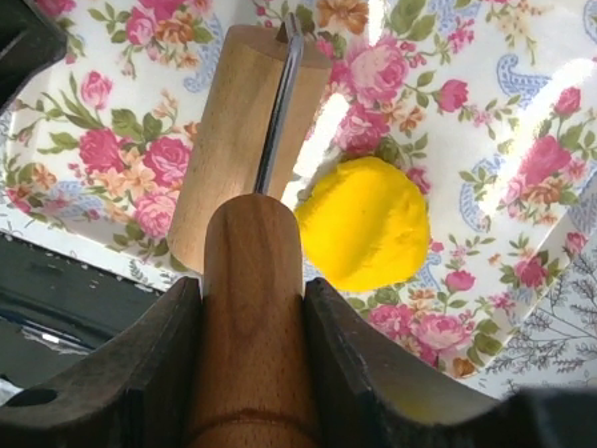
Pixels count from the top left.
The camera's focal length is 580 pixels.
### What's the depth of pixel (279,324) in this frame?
121 mm

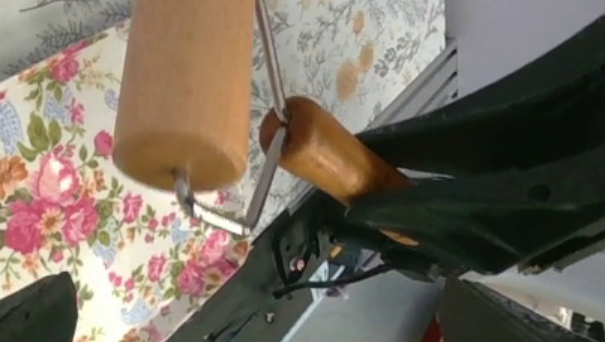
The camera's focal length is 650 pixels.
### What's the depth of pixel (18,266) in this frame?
349 mm

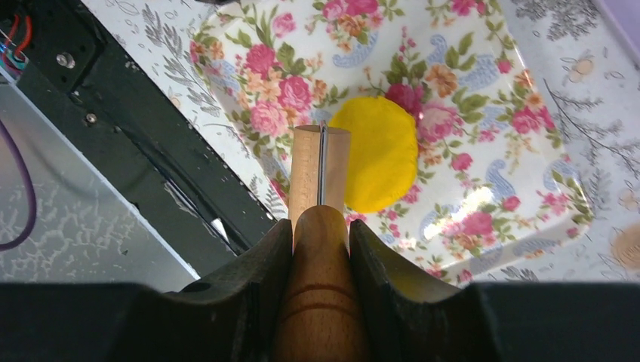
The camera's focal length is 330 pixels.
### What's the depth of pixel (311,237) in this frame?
126 mm

